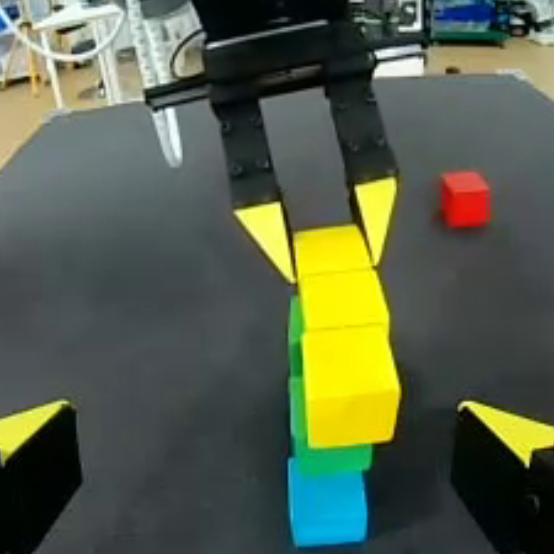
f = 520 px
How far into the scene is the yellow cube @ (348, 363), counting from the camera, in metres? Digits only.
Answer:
0.166
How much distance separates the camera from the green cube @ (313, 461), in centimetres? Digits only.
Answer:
18.6
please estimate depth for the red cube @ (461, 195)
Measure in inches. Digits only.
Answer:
14.5
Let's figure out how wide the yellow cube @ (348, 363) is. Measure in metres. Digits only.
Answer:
0.029
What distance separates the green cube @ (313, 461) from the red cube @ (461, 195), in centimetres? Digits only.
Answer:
24.5
